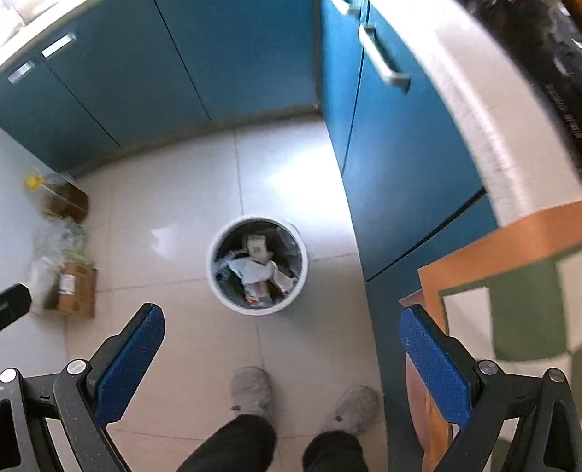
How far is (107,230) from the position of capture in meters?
0.999

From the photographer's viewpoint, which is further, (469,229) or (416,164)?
(416,164)

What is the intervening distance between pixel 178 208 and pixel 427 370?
1042mm

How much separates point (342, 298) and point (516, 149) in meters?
0.768

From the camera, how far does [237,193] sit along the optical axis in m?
1.006

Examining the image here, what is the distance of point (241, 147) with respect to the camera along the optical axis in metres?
1.059

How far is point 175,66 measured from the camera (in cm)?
69.8

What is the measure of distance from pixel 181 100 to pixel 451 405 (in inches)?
40.35

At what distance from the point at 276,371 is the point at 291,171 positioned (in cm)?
68.4

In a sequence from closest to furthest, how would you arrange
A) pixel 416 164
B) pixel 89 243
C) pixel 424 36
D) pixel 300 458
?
1. pixel 424 36
2. pixel 416 164
3. pixel 300 458
4. pixel 89 243

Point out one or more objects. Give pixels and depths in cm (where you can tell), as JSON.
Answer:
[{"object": "checked cloth", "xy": [560, 303]}, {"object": "cardboard box", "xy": [76, 290], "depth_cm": 81.5}, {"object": "round white waste bin", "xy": [304, 267], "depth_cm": 65.7}]

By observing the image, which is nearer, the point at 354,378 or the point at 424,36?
the point at 424,36

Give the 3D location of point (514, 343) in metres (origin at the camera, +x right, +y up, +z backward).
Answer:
(0.173, -0.085, -0.159)

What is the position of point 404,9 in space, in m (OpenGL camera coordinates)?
(0.130, 0.251, -0.226)

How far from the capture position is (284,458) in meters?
0.739

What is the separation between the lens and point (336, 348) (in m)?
0.842

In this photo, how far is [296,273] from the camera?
726mm

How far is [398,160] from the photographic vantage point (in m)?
0.392
